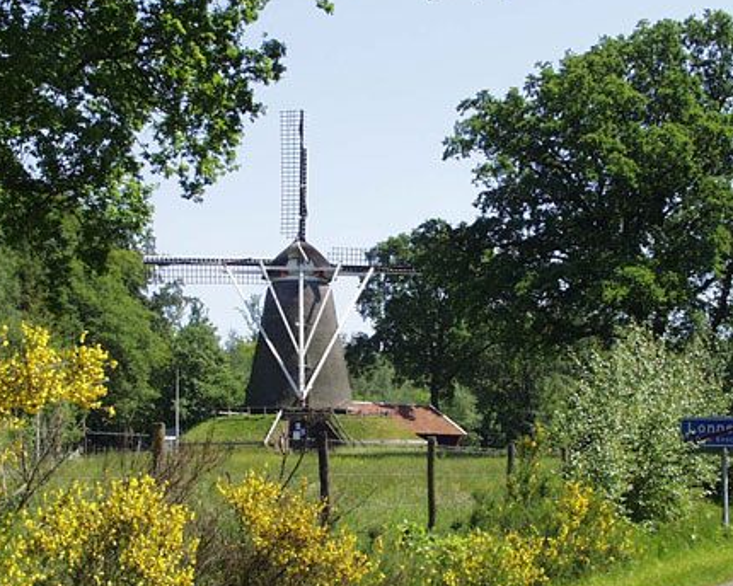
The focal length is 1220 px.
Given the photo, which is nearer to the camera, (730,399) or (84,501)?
(84,501)

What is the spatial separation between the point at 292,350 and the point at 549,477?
41.9 meters

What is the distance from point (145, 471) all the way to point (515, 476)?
8.60 m

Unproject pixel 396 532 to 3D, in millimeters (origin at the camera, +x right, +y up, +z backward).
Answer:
(381, -3061, -15563)

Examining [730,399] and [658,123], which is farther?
[658,123]

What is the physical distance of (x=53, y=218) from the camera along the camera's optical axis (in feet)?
67.5

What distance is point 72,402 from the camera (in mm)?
9218

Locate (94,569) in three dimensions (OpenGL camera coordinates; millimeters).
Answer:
(-2289, -2332, -10273)

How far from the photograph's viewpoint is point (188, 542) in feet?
37.7

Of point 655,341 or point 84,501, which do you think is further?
point 655,341

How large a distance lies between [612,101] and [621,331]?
1316 cm

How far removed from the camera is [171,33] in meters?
18.6

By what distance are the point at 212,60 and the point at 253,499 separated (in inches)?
358

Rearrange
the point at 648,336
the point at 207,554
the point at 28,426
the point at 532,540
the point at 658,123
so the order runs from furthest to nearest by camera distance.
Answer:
1. the point at 658,123
2. the point at 648,336
3. the point at 532,540
4. the point at 207,554
5. the point at 28,426

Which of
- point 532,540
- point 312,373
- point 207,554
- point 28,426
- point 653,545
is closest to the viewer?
point 28,426

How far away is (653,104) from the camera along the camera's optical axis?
39.2 metres

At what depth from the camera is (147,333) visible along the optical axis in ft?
227

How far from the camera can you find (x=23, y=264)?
181 feet

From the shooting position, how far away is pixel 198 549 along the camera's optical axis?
1187cm

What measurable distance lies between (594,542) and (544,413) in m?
54.6

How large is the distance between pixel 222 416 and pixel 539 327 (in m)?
24.2

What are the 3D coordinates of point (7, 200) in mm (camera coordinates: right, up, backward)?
(-5501, 1421, -18907)

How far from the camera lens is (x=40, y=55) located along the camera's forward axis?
55.0 ft
